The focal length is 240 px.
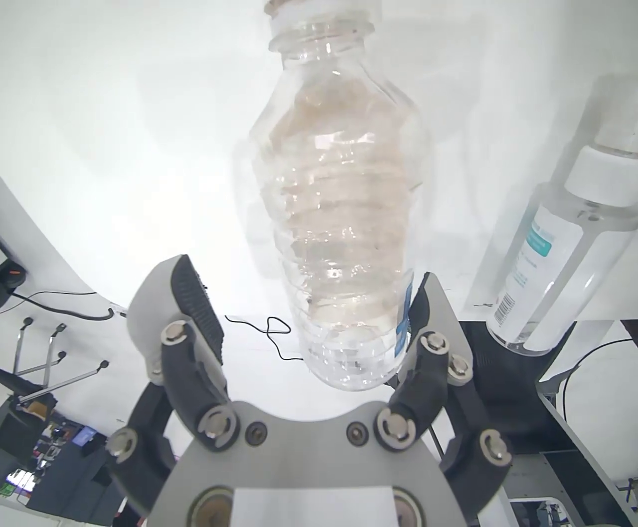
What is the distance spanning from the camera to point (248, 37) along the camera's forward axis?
0.093m

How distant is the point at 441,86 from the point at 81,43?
0.550 feet

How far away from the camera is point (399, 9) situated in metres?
0.081

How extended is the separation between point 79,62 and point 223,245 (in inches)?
4.69

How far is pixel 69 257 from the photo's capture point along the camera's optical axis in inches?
7.81

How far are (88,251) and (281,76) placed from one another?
0.206 m

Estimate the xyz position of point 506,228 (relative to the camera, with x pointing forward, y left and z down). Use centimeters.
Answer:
(12.9, -11.0, -2.1)

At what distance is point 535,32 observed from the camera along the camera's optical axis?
0.077 metres

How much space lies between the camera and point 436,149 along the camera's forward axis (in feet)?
0.361

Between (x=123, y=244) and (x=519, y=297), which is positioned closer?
(x=519, y=297)

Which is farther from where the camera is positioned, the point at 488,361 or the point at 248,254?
the point at 488,361

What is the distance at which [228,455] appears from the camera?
0.176 ft

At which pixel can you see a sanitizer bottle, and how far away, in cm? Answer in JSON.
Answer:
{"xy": [544, 259], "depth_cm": 10.7}

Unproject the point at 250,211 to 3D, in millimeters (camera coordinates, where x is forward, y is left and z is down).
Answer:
(145, 37, -33)

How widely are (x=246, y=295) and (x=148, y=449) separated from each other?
13.3cm

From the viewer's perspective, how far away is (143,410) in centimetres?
7.4

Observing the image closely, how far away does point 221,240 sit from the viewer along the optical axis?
162 millimetres

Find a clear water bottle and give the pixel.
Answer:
[338, 198]
